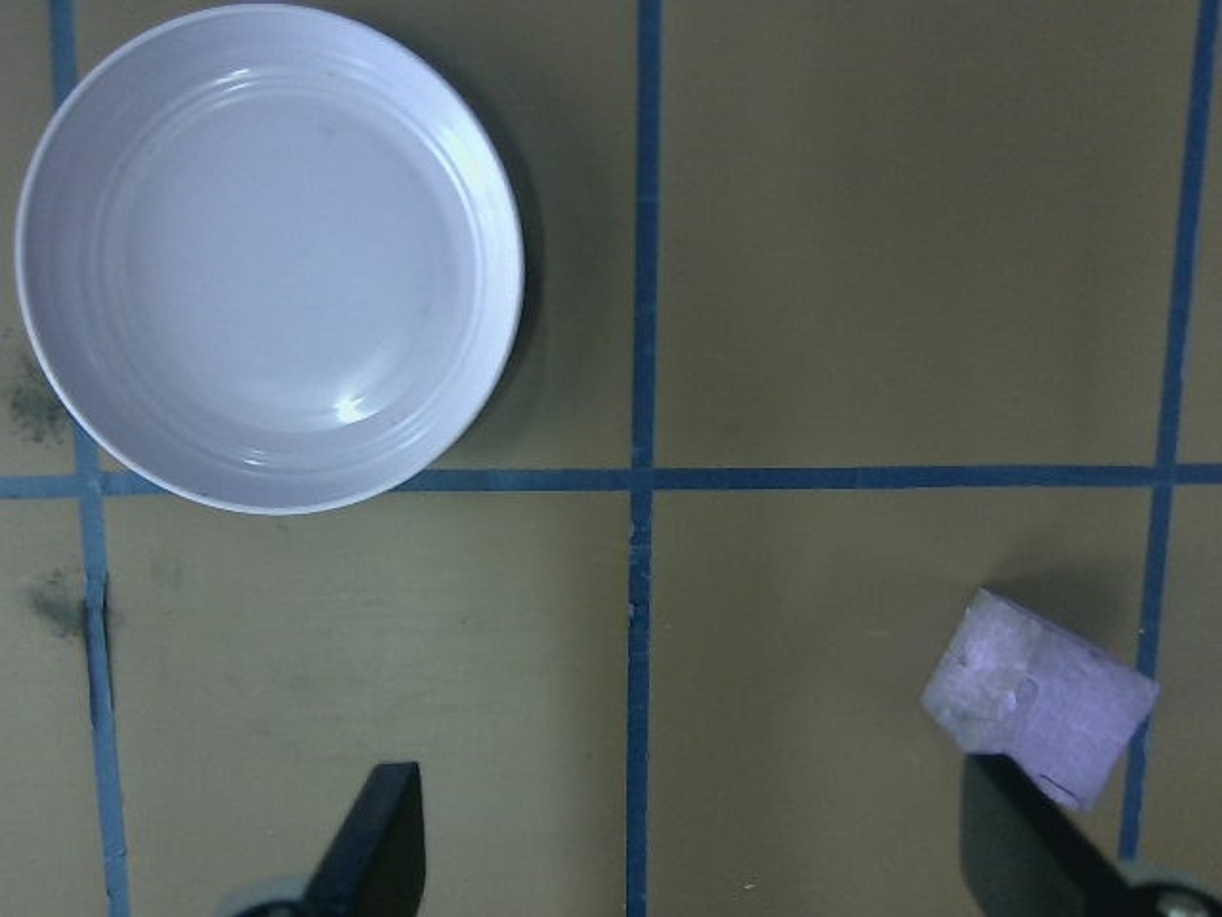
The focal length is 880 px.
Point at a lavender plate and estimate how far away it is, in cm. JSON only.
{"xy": [270, 258], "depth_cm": 37.4}
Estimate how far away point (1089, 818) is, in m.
0.429
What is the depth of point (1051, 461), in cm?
40.4
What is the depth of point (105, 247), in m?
0.363
